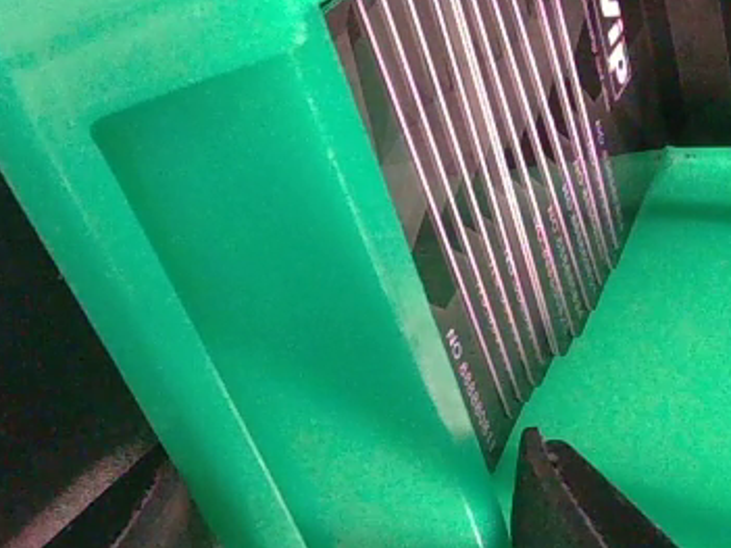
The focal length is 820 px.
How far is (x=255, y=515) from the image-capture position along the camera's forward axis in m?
0.083

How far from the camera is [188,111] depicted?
2.51 inches

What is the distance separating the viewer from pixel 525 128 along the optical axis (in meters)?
0.152

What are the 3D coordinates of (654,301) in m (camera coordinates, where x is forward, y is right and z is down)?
(0.175, 0.061, 0.006)

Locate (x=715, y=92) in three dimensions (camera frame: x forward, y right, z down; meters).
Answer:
(0.212, 0.092, -0.048)

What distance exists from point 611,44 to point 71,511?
14.6cm

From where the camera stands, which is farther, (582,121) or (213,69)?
(582,121)

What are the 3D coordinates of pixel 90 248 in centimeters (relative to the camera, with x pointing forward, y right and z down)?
(6.6, -2.2, -0.2)

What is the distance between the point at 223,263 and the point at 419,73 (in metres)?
0.065

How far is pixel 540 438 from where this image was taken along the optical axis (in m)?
0.092

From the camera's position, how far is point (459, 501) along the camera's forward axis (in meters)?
0.086

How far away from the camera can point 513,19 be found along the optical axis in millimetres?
146

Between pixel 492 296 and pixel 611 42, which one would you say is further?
pixel 611 42

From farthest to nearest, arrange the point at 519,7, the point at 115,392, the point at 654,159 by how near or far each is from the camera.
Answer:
the point at 654,159
the point at 519,7
the point at 115,392

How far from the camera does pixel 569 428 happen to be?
0.155 metres

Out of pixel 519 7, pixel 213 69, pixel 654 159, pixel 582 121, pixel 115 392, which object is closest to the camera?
pixel 213 69

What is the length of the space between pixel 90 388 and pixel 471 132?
74 mm

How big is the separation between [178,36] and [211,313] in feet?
0.082

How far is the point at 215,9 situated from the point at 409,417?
42 mm

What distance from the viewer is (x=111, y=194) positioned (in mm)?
66

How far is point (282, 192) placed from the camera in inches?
2.69

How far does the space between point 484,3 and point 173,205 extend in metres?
0.089

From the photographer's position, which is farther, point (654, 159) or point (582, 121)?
point (654, 159)
